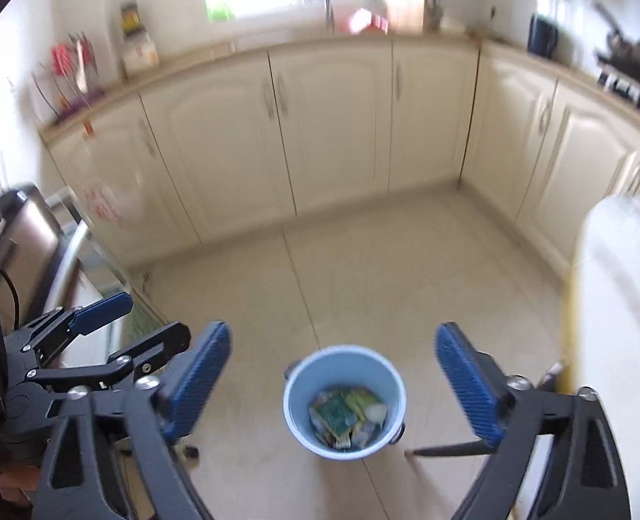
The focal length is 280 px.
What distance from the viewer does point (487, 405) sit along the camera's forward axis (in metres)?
0.066

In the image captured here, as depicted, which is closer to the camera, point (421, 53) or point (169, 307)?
point (421, 53)

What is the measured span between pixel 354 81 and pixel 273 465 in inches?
46.88

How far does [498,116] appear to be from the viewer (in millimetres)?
850

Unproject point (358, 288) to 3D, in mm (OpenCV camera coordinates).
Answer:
(134, 100, 980)

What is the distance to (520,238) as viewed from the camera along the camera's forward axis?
982 millimetres

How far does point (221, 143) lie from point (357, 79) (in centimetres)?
49.7

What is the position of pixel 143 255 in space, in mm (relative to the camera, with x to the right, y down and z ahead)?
(-756, -11, 1031)

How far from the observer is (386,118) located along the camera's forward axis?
92.1 cm

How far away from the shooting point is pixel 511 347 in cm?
72.9

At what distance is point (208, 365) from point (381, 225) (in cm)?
114.7

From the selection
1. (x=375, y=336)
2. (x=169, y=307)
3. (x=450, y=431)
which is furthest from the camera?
(x=169, y=307)

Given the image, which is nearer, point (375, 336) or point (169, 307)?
point (375, 336)

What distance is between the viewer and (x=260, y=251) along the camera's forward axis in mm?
1155

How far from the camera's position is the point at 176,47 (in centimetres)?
90.6

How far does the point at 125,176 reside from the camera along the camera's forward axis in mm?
769

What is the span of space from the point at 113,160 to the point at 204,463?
3.256 ft
